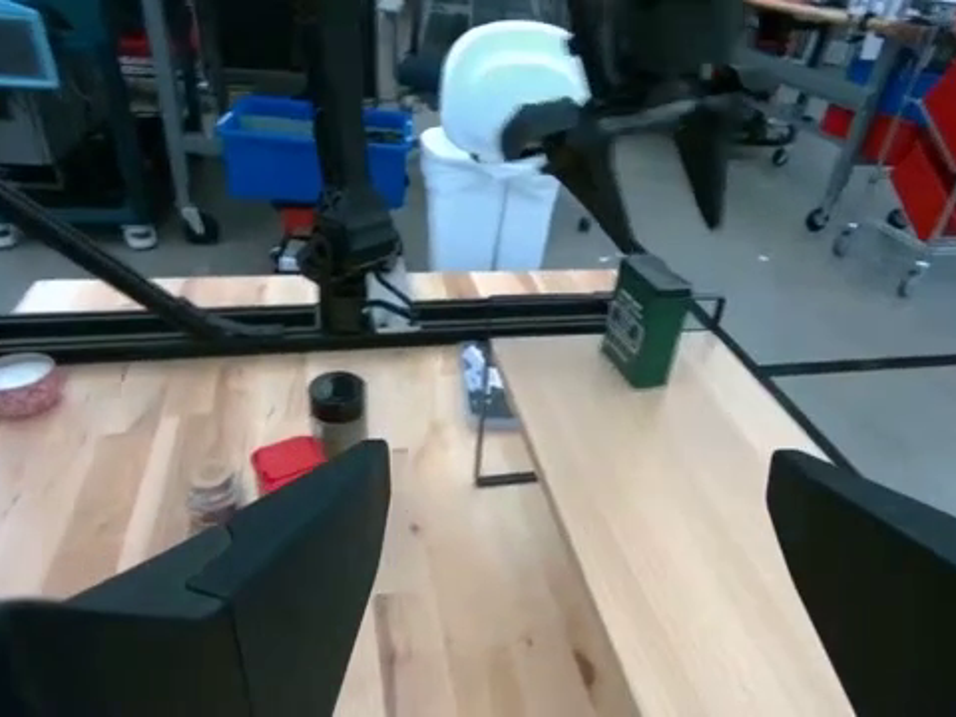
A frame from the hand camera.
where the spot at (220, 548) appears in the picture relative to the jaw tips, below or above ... below
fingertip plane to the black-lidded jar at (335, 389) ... 14 inches
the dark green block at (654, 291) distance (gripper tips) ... 13 inches
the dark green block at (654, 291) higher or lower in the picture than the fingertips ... higher
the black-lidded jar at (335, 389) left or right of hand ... left
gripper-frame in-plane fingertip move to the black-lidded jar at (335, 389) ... left by 6 inches, down by 5 inches
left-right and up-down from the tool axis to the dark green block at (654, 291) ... right by 3 inches, down by 2 inches
